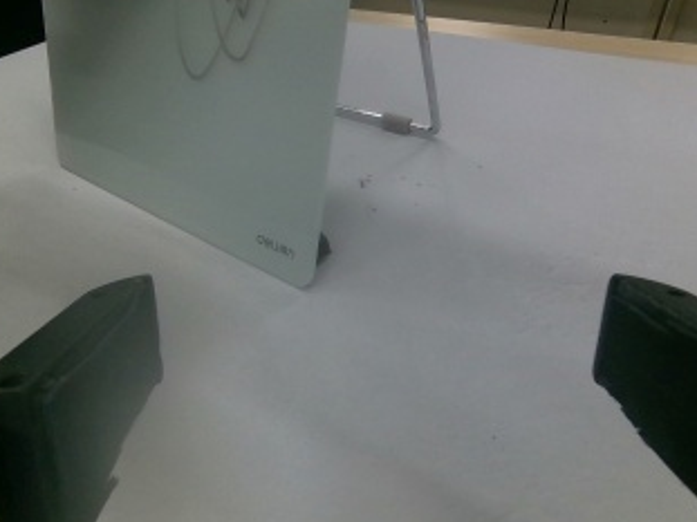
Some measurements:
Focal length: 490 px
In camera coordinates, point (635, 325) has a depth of 79 mm.
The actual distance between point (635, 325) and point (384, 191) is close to 185 mm.
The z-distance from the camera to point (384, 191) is 255 mm.
